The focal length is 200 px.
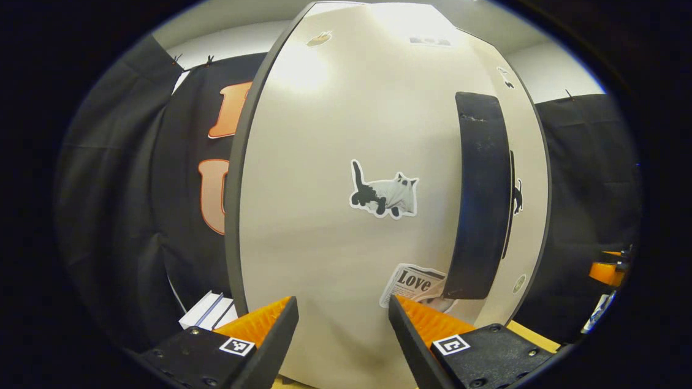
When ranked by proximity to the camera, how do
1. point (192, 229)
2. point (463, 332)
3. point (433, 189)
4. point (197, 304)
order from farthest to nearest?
point (192, 229) > point (197, 304) > point (433, 189) > point (463, 332)

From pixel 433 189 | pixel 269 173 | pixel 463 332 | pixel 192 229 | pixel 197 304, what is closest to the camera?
pixel 463 332

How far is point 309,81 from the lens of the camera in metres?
0.192

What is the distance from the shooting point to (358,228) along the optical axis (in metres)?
0.173

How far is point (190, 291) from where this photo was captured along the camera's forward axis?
541mm

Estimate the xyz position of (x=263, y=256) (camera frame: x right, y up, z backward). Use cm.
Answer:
(-8.8, -7.4, -18.6)

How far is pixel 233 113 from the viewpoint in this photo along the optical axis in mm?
608

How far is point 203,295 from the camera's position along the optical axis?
0.564 m

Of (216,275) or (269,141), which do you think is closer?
(269,141)

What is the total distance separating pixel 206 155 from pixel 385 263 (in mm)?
737

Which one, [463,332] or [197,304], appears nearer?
[463,332]

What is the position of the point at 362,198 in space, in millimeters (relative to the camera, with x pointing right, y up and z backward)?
(15, -4, -174)

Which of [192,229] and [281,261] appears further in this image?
[192,229]

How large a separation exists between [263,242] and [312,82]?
21.1 cm

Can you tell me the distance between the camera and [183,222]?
560mm

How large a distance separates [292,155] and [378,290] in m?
0.172

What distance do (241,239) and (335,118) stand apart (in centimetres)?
17.7

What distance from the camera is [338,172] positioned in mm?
180

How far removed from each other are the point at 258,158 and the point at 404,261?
0.187 metres

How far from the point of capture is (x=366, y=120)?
17.9cm

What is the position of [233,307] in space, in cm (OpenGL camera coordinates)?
(-22.3, -24.8, -27.5)

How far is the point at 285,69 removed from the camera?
19.6 cm

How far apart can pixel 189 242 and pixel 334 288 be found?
0.725 meters
